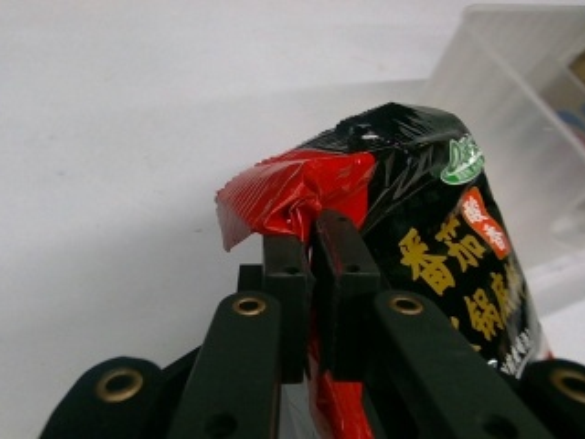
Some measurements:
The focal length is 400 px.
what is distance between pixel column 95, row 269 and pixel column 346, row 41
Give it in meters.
0.286 m
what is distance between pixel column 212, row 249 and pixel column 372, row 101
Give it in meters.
0.185 m
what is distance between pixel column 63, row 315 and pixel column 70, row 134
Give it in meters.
0.109 m
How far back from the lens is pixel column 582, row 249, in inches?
11.7 in
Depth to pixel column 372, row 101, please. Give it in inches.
12.5 in
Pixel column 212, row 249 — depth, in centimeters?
21.2 cm
